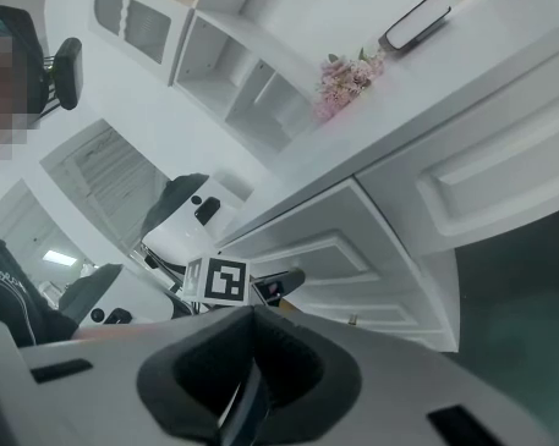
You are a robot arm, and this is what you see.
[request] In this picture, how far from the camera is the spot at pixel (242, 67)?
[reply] 614 mm
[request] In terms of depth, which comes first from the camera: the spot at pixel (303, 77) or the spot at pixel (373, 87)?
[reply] The spot at pixel (373, 87)
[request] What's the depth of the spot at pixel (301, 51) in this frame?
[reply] 474 mm
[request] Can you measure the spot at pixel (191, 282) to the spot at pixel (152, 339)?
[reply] 180 mm
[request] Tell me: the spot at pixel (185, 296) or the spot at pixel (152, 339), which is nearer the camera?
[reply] The spot at pixel (152, 339)
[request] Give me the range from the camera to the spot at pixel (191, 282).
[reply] 222 mm
